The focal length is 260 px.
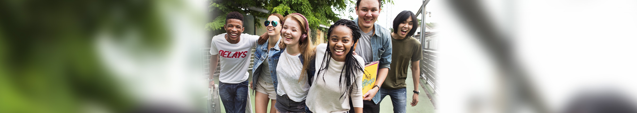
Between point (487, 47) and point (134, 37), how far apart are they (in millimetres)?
722

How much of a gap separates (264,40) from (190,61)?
1.07 metres

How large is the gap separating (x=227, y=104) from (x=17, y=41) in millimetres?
1512

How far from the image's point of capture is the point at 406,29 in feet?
3.98

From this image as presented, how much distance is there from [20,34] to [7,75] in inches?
3.8

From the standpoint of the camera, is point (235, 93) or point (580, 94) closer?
point (580, 94)

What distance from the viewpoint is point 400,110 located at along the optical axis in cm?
138

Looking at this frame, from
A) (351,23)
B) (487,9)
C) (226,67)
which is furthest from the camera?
(226,67)

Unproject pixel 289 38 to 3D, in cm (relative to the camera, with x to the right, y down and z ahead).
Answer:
(-17, -10, 148)

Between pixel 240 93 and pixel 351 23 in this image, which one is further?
pixel 240 93

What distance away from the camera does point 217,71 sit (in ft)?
5.38

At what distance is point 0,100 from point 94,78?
0.61 ft

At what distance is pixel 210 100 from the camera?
5.21ft

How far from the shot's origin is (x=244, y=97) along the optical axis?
206 cm

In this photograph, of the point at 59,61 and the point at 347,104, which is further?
the point at 347,104

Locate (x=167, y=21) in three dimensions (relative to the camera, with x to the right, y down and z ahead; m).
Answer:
(-0.31, -0.07, 0.55)

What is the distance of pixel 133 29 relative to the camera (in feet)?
1.79

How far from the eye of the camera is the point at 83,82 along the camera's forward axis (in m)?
0.57

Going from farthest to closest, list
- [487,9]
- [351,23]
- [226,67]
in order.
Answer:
[226,67]
[351,23]
[487,9]

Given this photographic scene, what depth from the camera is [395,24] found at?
1.23 meters

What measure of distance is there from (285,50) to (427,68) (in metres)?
0.80

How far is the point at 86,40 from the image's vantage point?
1.79 ft

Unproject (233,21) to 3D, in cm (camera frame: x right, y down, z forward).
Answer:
(-41, -17, 129)
